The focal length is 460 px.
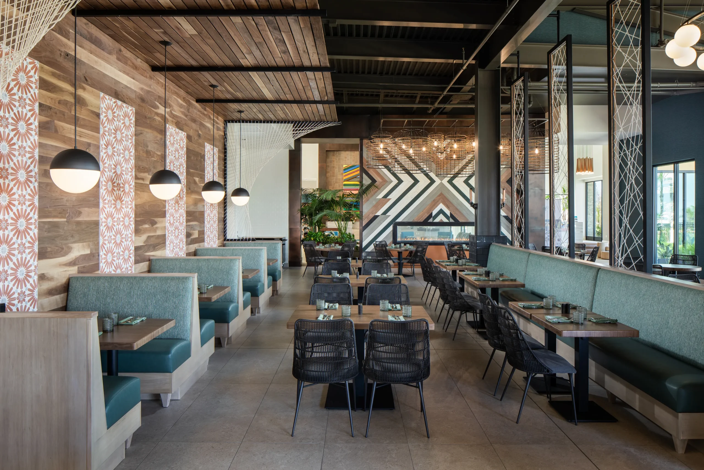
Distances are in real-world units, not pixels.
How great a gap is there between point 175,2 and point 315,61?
2.08 m

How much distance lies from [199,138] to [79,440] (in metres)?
6.43

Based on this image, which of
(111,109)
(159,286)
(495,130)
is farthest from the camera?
(495,130)

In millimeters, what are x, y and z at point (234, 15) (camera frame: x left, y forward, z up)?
(1135, 4438, 2116)

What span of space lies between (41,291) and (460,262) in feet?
21.4

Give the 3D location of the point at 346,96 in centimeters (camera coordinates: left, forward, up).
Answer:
(14, 1237, 371)

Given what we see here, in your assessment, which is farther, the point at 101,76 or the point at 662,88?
the point at 662,88

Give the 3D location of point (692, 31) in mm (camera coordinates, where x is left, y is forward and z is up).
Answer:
(-3277, 4426, 1960)

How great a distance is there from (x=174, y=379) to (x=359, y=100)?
33.2ft

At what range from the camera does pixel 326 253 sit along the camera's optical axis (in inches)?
531

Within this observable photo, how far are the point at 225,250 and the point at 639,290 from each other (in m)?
6.04

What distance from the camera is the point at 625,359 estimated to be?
3.77 meters

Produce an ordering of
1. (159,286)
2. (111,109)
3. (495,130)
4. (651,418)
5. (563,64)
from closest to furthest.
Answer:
(651,418) < (159,286) < (111,109) < (563,64) < (495,130)

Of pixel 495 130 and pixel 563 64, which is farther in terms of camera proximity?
pixel 495 130

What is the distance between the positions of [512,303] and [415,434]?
1855 mm

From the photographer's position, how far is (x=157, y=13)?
4.45 m

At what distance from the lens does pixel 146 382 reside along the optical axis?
13.0 feet

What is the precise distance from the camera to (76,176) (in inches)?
135

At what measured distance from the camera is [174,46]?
214 inches

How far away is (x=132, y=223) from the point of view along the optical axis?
575cm

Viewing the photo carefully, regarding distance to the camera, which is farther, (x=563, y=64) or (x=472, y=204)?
(x=472, y=204)

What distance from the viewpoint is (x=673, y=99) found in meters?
10.9

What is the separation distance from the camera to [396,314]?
411 centimetres
